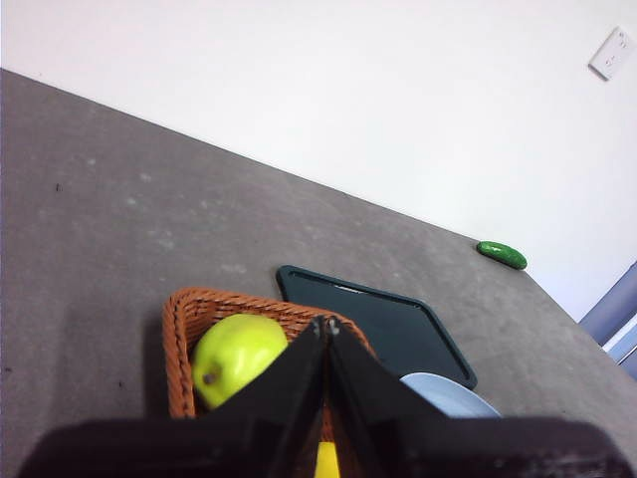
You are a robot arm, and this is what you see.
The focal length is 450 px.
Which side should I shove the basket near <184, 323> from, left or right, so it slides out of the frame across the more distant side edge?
left

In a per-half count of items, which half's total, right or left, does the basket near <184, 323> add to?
left

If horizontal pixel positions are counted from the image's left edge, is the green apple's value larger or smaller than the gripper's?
smaller

